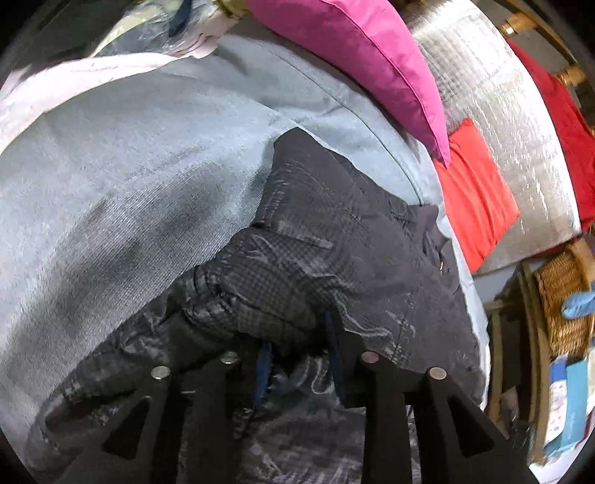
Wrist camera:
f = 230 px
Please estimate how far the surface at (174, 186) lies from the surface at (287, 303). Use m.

Looks like 0.115 m.

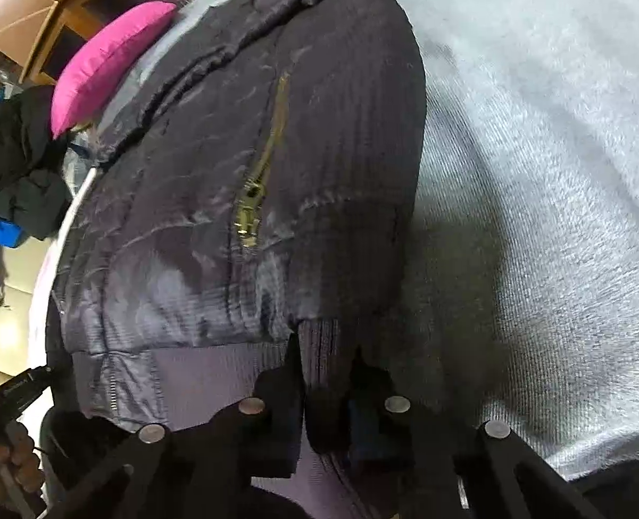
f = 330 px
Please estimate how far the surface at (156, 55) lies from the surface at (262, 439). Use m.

Looks like 0.761 m.

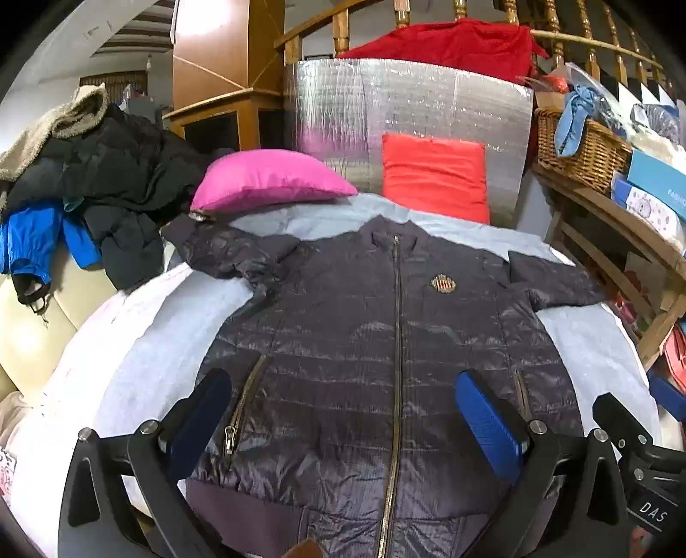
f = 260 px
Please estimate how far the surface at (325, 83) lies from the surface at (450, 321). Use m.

Looks like 1.001 m.

